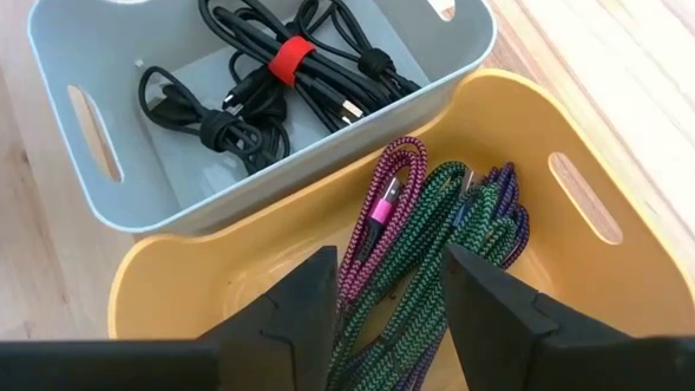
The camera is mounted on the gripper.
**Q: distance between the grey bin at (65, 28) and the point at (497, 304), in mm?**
234 mm.

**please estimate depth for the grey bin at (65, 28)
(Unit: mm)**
194 mm.

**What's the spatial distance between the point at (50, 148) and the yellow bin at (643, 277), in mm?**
338 mm.

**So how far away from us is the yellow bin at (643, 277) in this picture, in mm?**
153 mm.

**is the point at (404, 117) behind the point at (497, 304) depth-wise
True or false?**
True.

